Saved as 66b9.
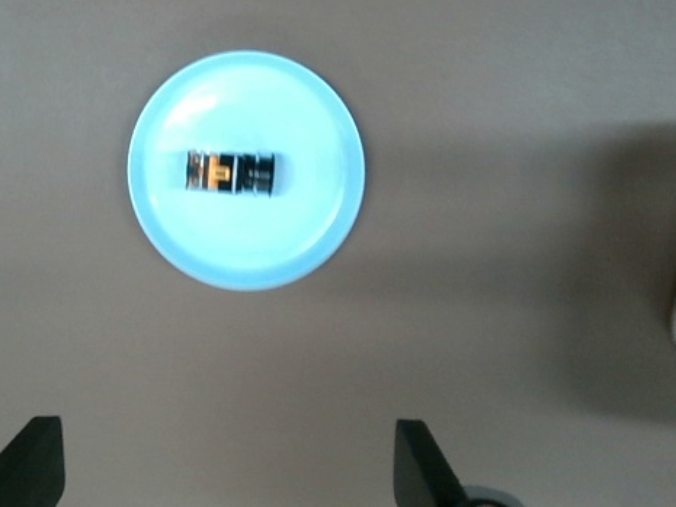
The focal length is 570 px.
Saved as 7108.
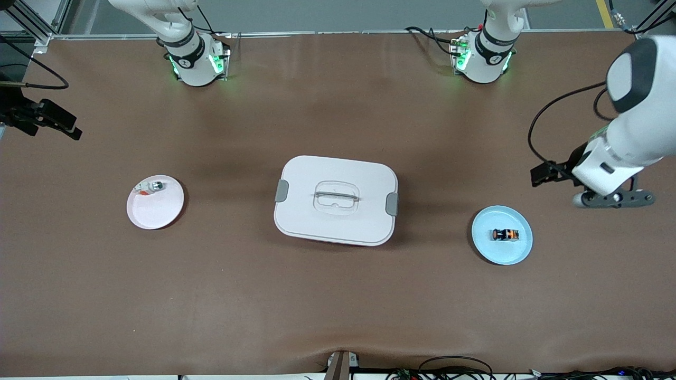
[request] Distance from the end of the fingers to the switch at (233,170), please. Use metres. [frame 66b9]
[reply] 0.283 metres
